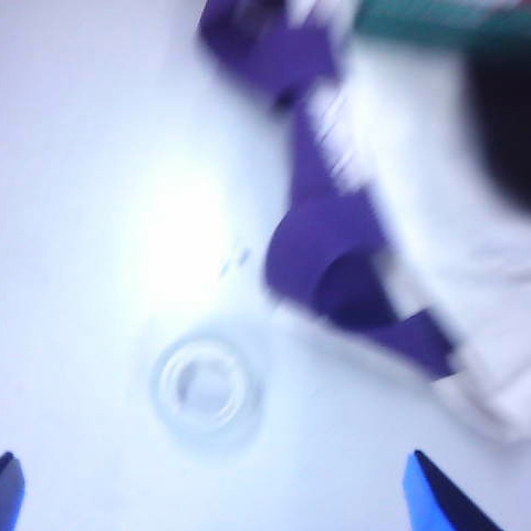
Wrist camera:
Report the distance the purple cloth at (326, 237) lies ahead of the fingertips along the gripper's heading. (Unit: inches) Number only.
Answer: 4.4
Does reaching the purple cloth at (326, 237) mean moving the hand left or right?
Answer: right
